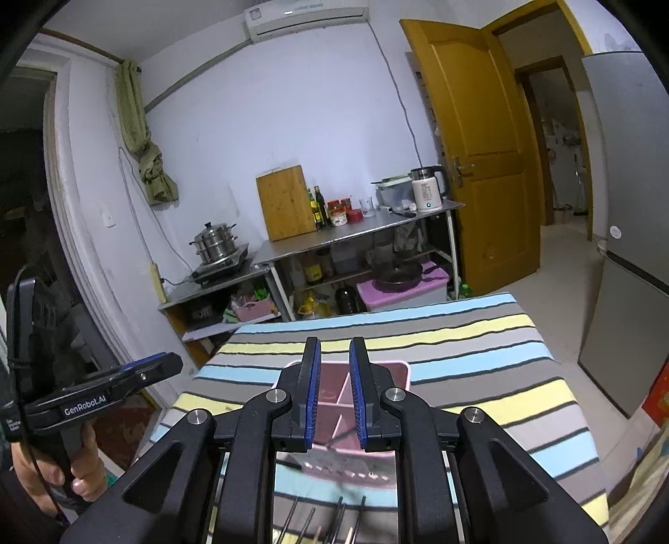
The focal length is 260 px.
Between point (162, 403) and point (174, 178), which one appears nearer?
point (162, 403)

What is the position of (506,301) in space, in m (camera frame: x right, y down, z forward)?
(0.397, 0.048, 0.492)

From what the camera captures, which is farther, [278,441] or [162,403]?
[162,403]

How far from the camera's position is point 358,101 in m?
1.405

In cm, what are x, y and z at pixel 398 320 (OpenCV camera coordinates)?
(14.9, 8.9, 56.8)

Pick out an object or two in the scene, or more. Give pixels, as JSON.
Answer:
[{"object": "chopsticks", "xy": [339, 515]}, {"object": "holder", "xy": [397, 377]}]

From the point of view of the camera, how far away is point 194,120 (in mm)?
1328

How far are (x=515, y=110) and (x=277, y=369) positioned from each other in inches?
80.66

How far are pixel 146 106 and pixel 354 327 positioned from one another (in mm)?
2070

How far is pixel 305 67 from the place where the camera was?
1276mm

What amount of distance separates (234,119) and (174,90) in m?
0.594

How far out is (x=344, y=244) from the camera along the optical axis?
1.645m

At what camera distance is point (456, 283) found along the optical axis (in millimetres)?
1458

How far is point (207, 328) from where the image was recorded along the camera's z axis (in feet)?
4.659

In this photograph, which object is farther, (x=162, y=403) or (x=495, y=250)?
(x=495, y=250)

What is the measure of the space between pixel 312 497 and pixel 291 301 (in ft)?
4.182

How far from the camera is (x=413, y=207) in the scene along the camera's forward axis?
1.367 metres

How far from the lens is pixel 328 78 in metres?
1.324
